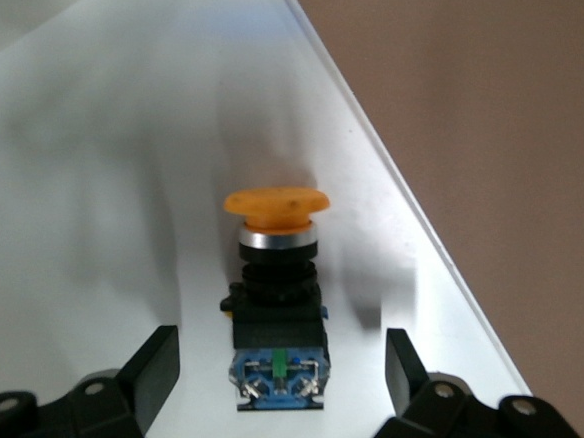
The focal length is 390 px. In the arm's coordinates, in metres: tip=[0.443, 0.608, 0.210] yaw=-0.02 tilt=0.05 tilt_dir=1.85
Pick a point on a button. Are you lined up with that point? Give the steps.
Button: pixel (277, 278)
Going straight down, the gripper lands at: (286, 340)
Gap right in the image ≈ -0.001 m
Gap up in the image ≈ 0.032 m
Image right, in the arm's axes = (cos(yaw), sin(yaw)) = (cos(-0.02), sin(-0.02)) = (1.000, -0.020)
Image up, in the arm's axes = (-sin(yaw), cos(yaw)) = (0.020, 1.000)
Move = gap right * image right + gap up * image up = -0.001 * (1.000, -0.020) + 0.032 * (0.020, 1.000) = (0.000, 0.032) m
Target = tip + move = (0.443, 0.608) + (0.000, 0.032) = (0.443, 0.640) m
Distance to move = sqrt(0.000^2 + 0.032^2) = 0.032 m
Lined up (within 0.02 m)? 0.032 >= 0.02, so no
